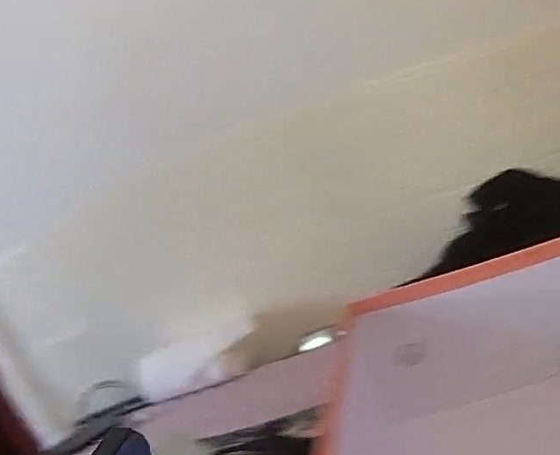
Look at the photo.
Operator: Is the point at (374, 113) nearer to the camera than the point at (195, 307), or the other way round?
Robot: the point at (374, 113)
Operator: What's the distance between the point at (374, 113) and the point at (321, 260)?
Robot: 21.7 cm
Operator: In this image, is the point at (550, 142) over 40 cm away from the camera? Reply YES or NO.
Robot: YES
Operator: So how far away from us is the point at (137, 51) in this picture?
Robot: 73.3 cm
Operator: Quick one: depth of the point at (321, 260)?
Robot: 74.7 cm
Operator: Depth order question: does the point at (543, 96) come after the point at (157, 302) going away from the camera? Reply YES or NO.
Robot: NO
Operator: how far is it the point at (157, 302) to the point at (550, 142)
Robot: 62.5 cm
